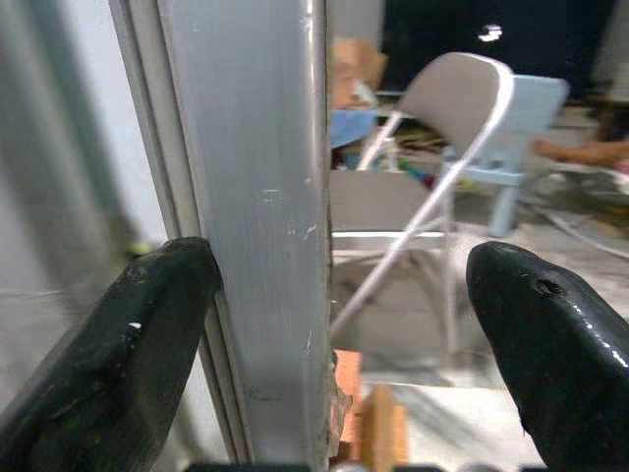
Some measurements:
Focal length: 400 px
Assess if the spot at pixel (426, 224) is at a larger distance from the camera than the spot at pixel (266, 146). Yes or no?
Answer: yes
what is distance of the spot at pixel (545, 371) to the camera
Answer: 70 mm
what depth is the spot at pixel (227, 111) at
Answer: 81 mm
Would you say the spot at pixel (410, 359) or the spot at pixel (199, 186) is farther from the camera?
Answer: the spot at pixel (410, 359)
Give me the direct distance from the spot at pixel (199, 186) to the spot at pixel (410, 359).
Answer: 1022 mm
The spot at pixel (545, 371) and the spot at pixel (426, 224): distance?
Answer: 792 mm
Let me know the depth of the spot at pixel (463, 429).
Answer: 872 mm
